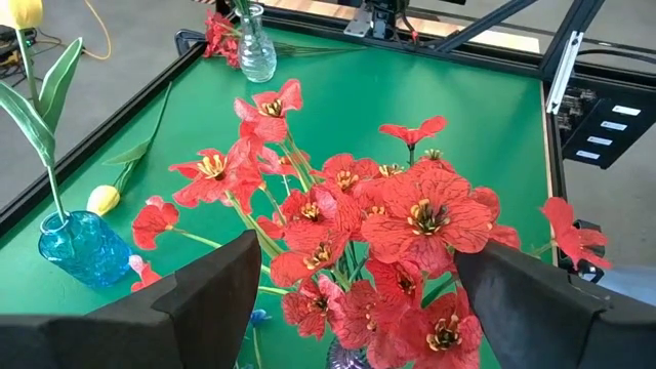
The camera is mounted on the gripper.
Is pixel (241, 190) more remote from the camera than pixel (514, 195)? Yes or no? no
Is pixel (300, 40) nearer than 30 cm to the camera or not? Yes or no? no
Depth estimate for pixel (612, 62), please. about 71.5 cm
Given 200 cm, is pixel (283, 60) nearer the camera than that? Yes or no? yes
